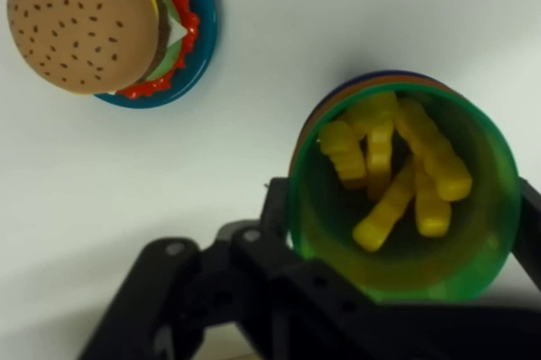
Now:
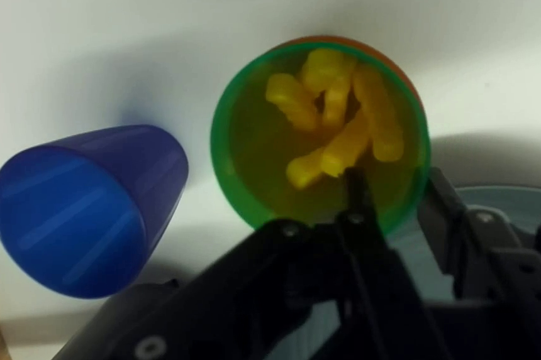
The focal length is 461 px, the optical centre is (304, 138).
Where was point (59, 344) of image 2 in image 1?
out of view
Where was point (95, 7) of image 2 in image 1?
[430, 23]
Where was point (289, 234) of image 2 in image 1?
on the gripper
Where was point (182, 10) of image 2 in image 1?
[537, 8]
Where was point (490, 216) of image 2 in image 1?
on the gripper
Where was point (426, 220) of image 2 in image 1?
on the gripper
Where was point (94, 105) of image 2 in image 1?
hidden
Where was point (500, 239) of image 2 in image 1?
on the gripper
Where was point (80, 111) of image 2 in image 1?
hidden
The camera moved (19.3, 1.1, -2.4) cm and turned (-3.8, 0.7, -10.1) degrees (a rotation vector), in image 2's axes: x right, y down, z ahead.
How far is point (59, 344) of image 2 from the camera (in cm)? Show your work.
In image 1: out of view, so can't triangulate
Depth ≈ 35.8 cm
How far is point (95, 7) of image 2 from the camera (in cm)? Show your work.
In image 1: (430, 23)
Lens distortion: small
Without the rotation = (430, 23) rotated by (3.8, -0.7, 10.1) degrees = (447, 15)
Parallax in x = 447 − 95 = 352 px
Pixels from centre = 447 − 304 = 143 px
Depth = (focal length × move right − pixels from centre × move ahead) ÷ parallax = (461 × 19.3 − 143 × (-2.4)) ÷ 352 = (8897.3 − (-343.2)) ÷ 352 = 9240.5 ÷ 352 = 26.3 cm
